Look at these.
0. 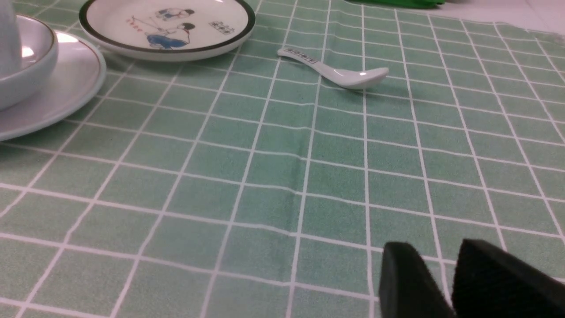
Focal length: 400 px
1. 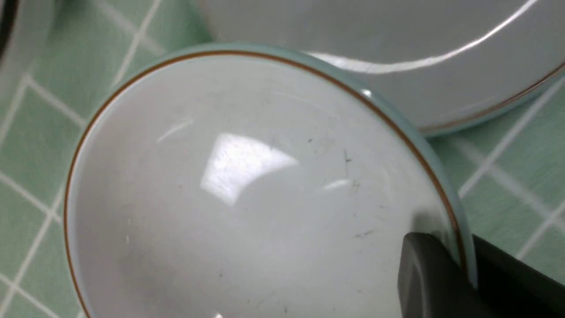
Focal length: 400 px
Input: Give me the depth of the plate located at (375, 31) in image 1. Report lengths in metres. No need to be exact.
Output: 0.16 metres
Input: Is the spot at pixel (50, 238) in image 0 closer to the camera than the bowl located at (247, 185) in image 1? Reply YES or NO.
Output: NO
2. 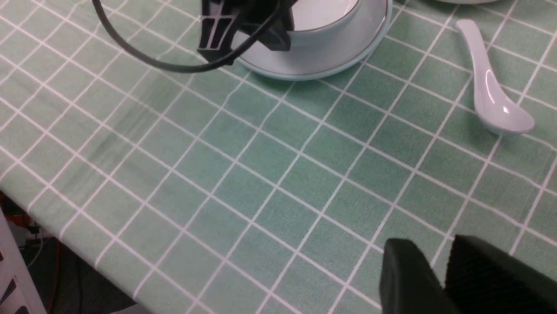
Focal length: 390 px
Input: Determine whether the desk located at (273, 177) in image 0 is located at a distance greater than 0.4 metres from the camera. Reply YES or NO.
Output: NO
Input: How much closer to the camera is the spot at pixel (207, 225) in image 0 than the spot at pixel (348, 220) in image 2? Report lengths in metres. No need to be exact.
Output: 0.07 metres
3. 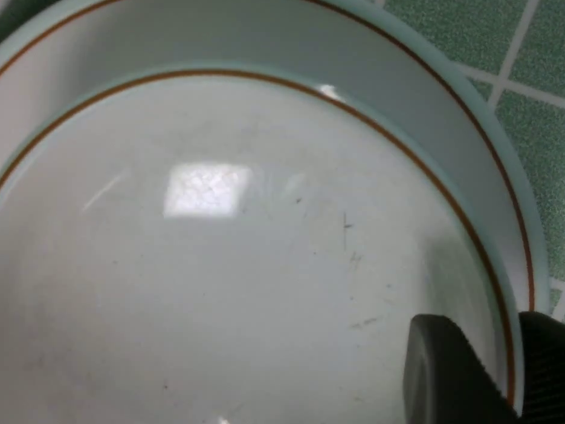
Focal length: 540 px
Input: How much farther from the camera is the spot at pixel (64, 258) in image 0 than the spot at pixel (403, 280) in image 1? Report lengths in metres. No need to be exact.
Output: 0.13 metres
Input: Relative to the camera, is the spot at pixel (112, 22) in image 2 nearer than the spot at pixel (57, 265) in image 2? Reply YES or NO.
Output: YES
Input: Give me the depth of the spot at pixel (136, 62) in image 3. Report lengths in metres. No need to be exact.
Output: 0.15 metres
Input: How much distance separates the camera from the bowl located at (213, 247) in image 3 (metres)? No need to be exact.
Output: 0.14 metres
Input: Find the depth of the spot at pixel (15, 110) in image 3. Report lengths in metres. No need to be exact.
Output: 0.15 metres
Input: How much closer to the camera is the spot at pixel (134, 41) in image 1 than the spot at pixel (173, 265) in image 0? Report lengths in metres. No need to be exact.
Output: 0.07 metres
